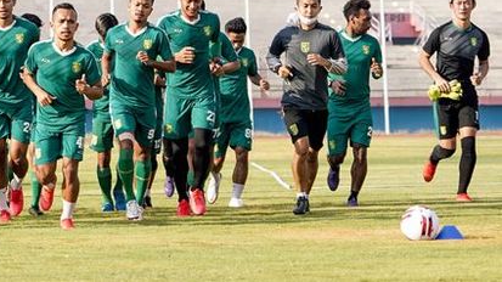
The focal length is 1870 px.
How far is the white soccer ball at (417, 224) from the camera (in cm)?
1521.9
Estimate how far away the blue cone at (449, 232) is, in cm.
1539.8
